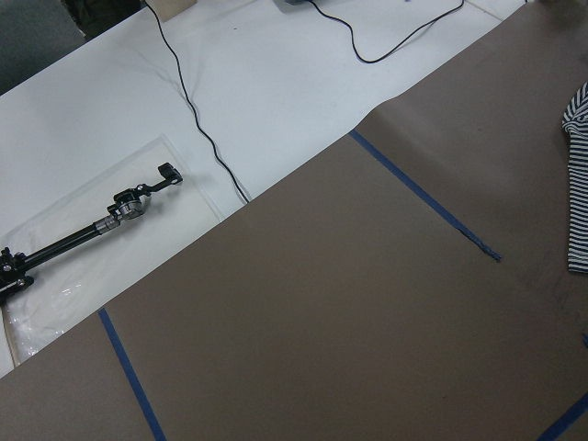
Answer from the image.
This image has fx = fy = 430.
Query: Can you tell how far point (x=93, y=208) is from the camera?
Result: approx. 74.4 centimeters
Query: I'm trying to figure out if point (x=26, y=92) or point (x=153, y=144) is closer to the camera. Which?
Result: point (x=153, y=144)
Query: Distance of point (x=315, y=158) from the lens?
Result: approx. 57.9 centimeters
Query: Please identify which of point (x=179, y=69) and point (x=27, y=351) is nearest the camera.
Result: point (x=27, y=351)
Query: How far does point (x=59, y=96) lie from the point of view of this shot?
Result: approx. 90.1 centimeters
